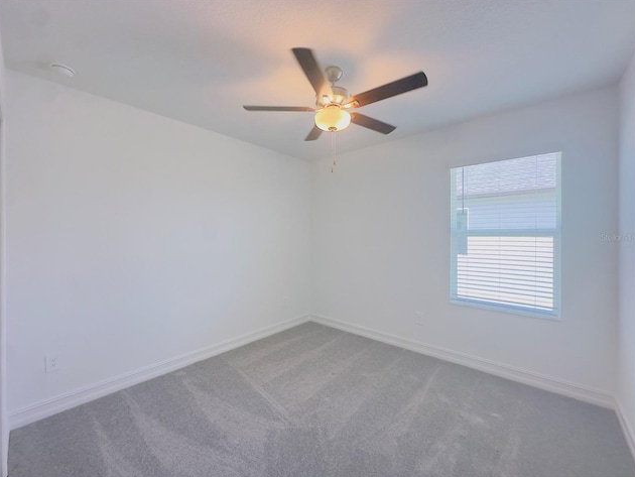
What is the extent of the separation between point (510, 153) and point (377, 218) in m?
1.48

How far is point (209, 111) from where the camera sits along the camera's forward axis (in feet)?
8.16

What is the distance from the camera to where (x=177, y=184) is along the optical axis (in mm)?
2715

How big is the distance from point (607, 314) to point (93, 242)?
409cm

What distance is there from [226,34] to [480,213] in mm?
2611

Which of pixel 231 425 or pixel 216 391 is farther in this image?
pixel 216 391

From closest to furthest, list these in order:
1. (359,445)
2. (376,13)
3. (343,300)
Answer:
(376,13)
(359,445)
(343,300)

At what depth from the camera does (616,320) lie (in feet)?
6.92

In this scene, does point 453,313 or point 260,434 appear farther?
point 453,313

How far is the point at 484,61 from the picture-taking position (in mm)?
1780

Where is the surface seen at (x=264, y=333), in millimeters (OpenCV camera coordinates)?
(-684, 1219, 3549)

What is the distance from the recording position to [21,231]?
1910 mm

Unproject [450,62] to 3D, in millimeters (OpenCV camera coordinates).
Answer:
(863, -1151, 1791)

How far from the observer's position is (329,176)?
13.0 ft

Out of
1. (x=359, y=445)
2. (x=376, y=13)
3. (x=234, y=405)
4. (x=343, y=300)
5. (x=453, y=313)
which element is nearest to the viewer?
(x=376, y=13)

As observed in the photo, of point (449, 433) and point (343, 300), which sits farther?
point (343, 300)

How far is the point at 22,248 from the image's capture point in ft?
6.28

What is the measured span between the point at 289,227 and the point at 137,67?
8.03 feet

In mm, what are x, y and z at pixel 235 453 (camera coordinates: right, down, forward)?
(-505, 1317, 1694)

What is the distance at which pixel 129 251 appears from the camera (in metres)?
2.41

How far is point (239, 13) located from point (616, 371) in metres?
3.51

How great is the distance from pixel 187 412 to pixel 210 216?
5.96 ft

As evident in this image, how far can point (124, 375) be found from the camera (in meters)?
2.38
